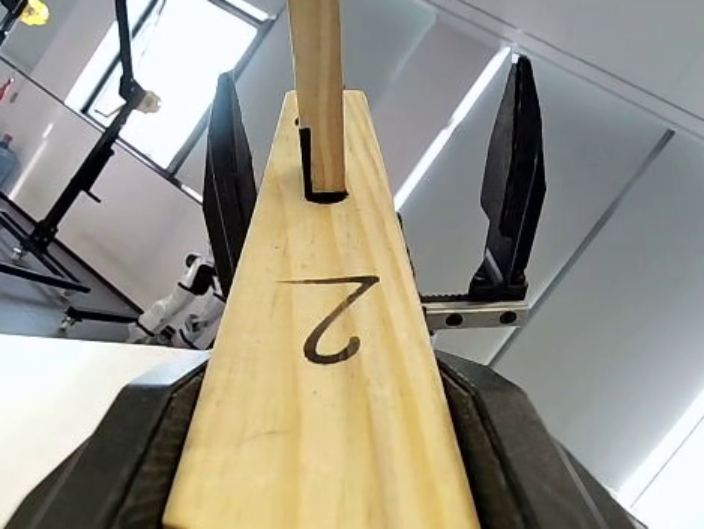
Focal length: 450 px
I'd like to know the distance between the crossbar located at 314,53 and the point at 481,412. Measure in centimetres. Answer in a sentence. I'd say 9.6 centimetres.
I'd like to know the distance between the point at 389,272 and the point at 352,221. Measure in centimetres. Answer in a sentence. I'd say 2.4 centimetres.
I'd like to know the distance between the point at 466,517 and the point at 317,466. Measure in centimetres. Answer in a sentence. I'd say 2.2 centimetres.
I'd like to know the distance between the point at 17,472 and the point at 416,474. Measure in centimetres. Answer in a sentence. I'd say 44.8 centimetres.
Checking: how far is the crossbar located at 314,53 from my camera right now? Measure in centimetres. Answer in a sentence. I'd estimate 12.1 centimetres.
